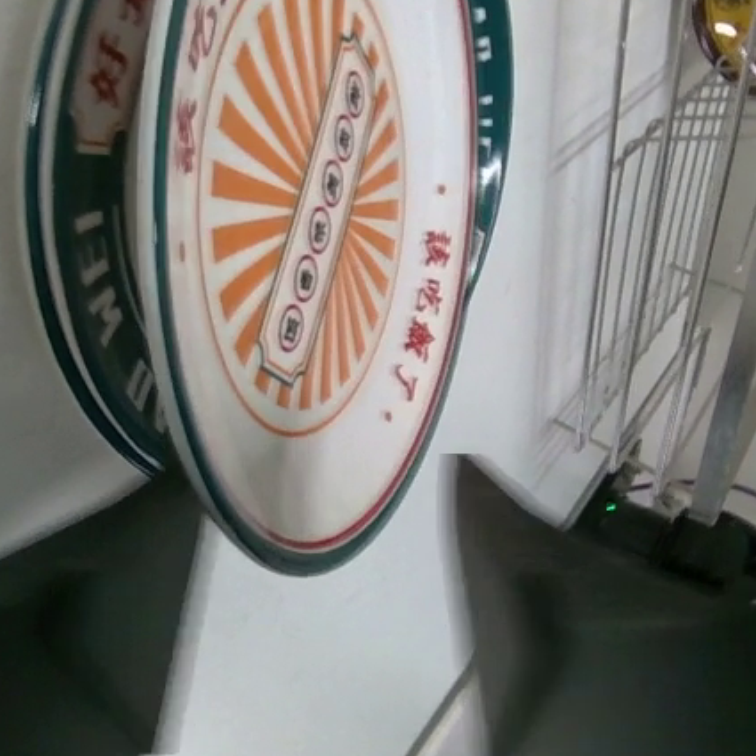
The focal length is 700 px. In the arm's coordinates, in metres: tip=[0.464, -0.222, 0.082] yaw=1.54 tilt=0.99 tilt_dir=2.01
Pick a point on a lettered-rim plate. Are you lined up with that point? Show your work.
Lettered-rim plate: at (93, 40)
Spot straight below the gripper: (266, 441)
Error right in the picture ≈ -0.016 m
Error up in the picture ≈ 0.083 m
Picture right, in the arm's axes = (cos(yaw), sin(yaw)) = (cos(1.54), sin(1.54)) = (0.031, 1.000)
Picture up, in the arm's axes = (-sin(yaw), cos(yaw)) = (-1.000, 0.031)
Move = error right · picture right + error up · picture up = -0.016 · (0.031, 1.000) + 0.083 · (-1.000, 0.031) = (-0.083, -0.013) m
Goal = tip + move = (0.464, -0.222) + (-0.083, -0.013) = (0.381, -0.235) m
Distance to move = √((-0.083)² + (-0.013)²) = 0.084 m
Lined up (within 0.02 m)? 0.084 ≥ 0.02, so no
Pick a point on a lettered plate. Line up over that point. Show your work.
Lettered plate: at (326, 96)
Spot straight below the gripper: (266, 441)
Error right in the picture ≈ 0.043 m
Error up in the picture ≈ 0.068 m
Picture right, in the arm's axes = (cos(yaw), sin(yaw)) = (cos(1.54), sin(1.54)) = (0.031, 1.000)
Picture up, in the arm's axes = (-sin(yaw), cos(yaw)) = (-1.000, 0.031)
Move = error right · picture right + error up · picture up = 0.043 · (0.031, 1.000) + 0.068 · (-1.000, 0.031) = (-0.067, 0.045) m
Goal = tip + move = (0.464, -0.222) + (-0.067, 0.045) = (0.397, -0.177) m
Distance to move = √((-0.067)² + 0.045²) = 0.081 m
Already lined up (within 0.02 m)? 0.081 ≥ 0.02, so no
